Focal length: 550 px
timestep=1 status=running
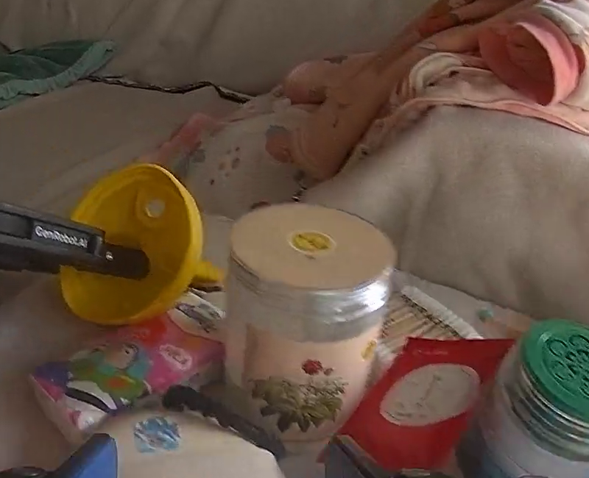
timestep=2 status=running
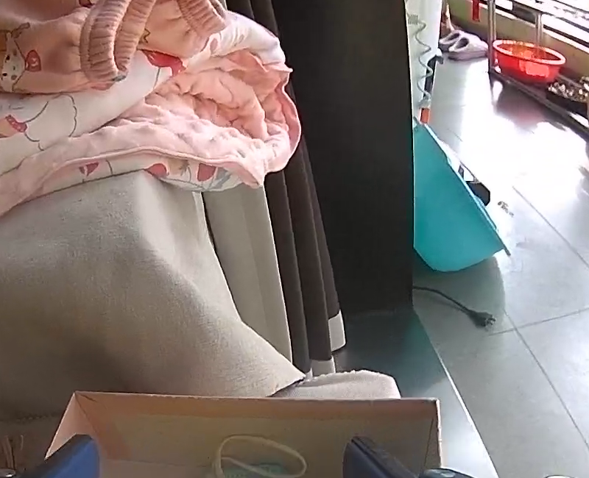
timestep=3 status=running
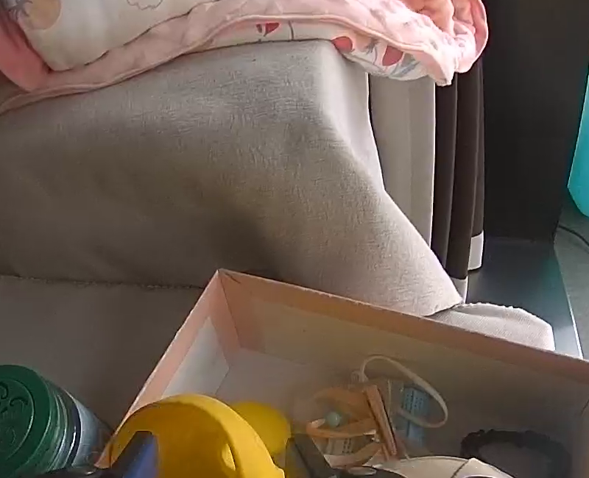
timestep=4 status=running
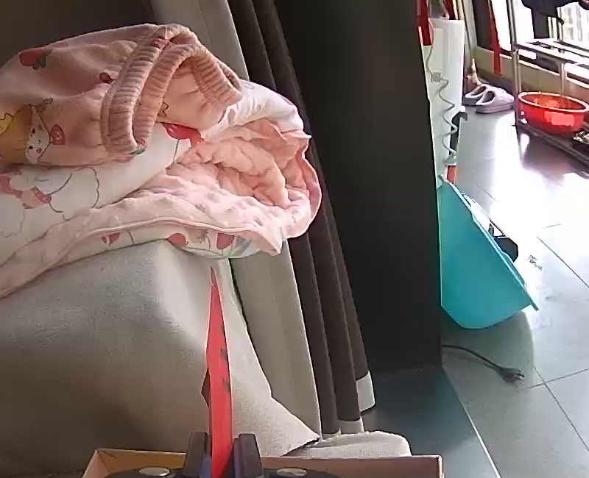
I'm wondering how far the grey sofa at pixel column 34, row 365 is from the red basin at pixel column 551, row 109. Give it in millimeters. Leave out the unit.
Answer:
2324
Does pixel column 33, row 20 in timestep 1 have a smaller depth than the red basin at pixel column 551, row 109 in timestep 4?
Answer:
yes
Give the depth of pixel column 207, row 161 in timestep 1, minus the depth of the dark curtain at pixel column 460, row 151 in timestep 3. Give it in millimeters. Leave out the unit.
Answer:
-169
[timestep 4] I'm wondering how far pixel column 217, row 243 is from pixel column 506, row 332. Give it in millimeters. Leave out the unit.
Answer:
981
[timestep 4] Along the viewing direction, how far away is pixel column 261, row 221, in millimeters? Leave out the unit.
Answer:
422
